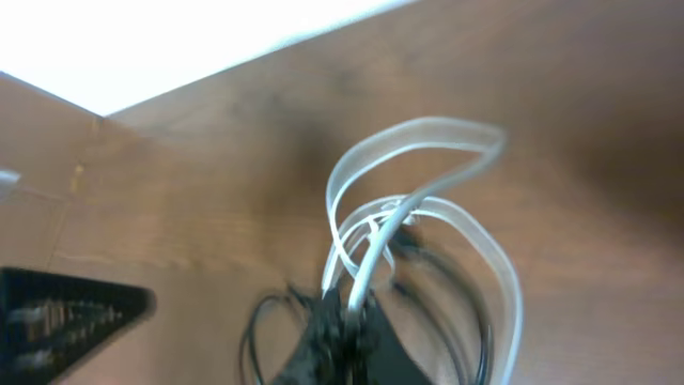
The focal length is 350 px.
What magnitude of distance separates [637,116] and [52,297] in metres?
0.389

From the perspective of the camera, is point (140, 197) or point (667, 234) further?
point (140, 197)

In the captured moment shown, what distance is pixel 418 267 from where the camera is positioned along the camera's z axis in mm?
313

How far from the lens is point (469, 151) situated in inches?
12.63

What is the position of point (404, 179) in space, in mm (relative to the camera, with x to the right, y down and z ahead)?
(66, -12, 348)

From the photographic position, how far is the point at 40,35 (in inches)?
23.69

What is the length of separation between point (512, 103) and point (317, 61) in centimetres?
26.4

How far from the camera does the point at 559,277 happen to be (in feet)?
0.836

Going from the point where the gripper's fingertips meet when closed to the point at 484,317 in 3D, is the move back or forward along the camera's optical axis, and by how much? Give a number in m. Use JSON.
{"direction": "forward", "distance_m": 0.178}

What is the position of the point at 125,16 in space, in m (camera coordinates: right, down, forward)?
(-0.332, -0.271, 0.535)

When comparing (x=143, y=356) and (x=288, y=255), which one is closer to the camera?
(x=288, y=255)

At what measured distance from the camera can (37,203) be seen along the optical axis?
735 mm

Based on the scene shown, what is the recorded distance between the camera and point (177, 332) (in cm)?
45.7

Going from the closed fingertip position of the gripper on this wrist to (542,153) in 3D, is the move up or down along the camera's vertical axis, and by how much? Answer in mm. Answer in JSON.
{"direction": "up", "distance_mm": 66}

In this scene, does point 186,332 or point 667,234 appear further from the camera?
point 186,332

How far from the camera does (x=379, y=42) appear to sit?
1.390 ft

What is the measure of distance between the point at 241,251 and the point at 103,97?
591mm

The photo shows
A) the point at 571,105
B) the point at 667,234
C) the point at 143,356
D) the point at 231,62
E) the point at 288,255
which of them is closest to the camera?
the point at 667,234

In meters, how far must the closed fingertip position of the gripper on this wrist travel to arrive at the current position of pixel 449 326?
0.224

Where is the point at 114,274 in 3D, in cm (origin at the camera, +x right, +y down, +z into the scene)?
(-38.2, 14.2, 58.6)

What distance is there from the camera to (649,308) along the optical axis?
8.83 inches

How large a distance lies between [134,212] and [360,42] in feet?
1.594

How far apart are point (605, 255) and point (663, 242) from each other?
0.033 metres

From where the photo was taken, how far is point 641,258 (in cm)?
23.4

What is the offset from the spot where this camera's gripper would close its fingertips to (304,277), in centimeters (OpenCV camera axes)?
(-3.8, 5.9, 28.3)

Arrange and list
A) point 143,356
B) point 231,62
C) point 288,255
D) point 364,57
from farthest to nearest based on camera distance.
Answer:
point 231,62, point 143,356, point 364,57, point 288,255

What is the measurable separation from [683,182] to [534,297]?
125 mm
